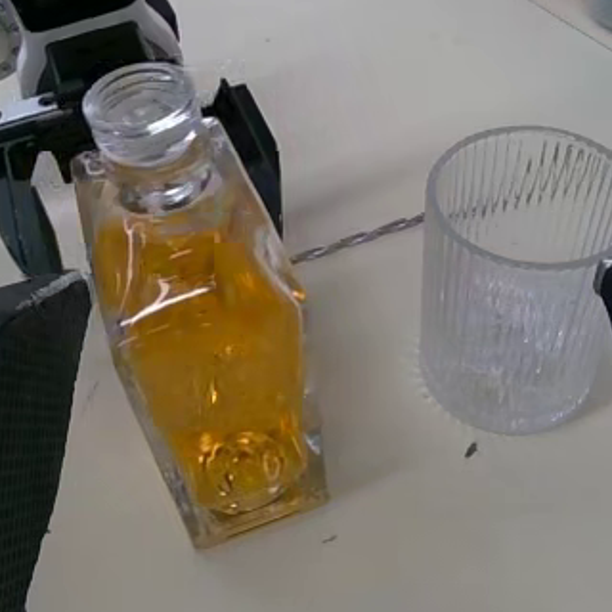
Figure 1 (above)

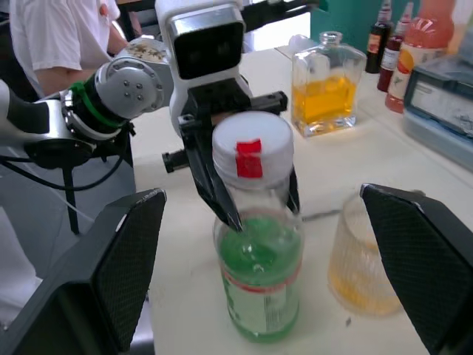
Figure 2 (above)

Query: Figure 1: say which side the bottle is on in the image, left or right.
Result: left
